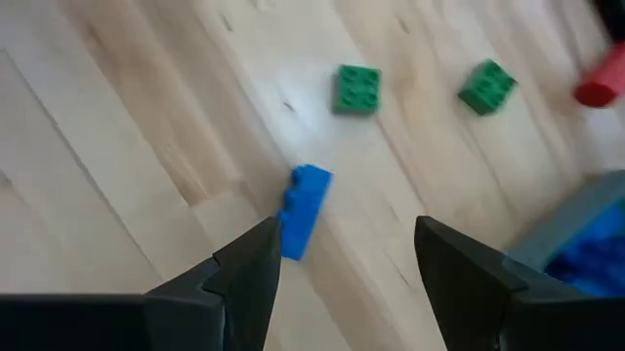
<question>Which of the gripper's sides, right or left, faces the green block at pixel (489,86) from the wrist camera's view?</question>
<answer>right</answer>
<question>With y pointing up, when moving the mouse from the green block at pixel (489,86) to the blue block at pixel (311,179), is the vertical offset negative or positive?</question>
<answer>negative</answer>
<question>From the camera's angle, does the blue block at pixel (311,179) head right if it's pushed away from the red block at pixel (600,89)?</question>
<answer>no</answer>
<question>If the gripper drifted off the red block at pixel (600,89) and ended up over the blue block at pixel (311,179), which way did it drift, left or right?</question>
<answer>left</answer>
<question>Would a sideways shift to the camera's left take the gripper toward or away from the green block at pixel (489,86)?</question>
<answer>away from</answer>
